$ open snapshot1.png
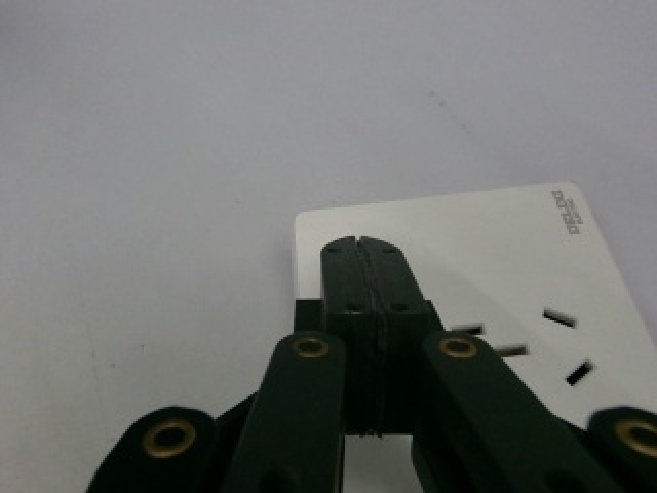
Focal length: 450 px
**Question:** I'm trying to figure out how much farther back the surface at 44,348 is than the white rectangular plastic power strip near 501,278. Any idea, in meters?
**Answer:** Approximately 0.023 metres.

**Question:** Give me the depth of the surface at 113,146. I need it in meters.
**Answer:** Close to 0.183 metres.

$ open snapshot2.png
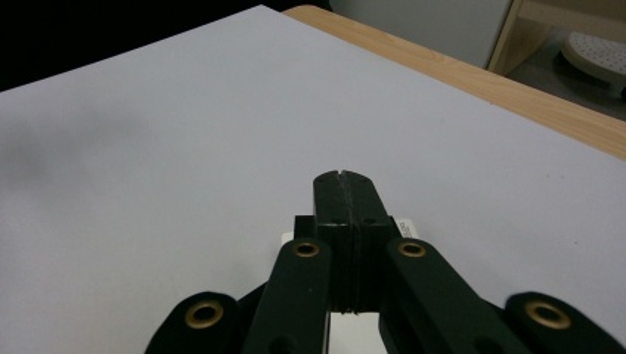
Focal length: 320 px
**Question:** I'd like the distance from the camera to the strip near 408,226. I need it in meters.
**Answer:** 0.206 metres.

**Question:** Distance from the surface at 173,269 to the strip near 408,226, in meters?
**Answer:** They're about 0.158 metres apart.

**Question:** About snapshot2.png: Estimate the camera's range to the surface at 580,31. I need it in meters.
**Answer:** Its depth is about 1.060 metres.

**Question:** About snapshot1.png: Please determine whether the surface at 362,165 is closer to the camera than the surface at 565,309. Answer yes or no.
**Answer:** no

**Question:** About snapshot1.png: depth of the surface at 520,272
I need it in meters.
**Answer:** The camera is 0.118 metres from the surface at 520,272.

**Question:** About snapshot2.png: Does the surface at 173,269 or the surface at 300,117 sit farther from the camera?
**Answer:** The surface at 300,117.

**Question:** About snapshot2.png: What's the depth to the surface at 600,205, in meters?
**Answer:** About 0.236 metres.

